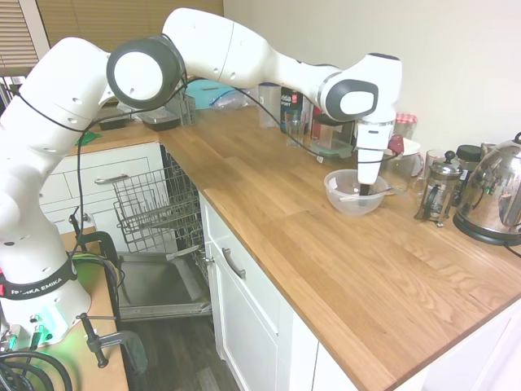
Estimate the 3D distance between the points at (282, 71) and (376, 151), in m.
0.26
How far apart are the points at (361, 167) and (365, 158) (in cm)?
2.2
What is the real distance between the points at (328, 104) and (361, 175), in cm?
16.9
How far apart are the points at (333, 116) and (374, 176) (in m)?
0.16
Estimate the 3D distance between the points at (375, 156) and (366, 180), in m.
0.06
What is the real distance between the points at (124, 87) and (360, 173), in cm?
48.4
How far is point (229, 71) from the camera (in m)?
0.55
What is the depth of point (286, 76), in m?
0.69
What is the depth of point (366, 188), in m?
0.76
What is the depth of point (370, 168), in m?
0.67
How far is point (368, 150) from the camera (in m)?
0.67
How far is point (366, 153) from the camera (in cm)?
66.9
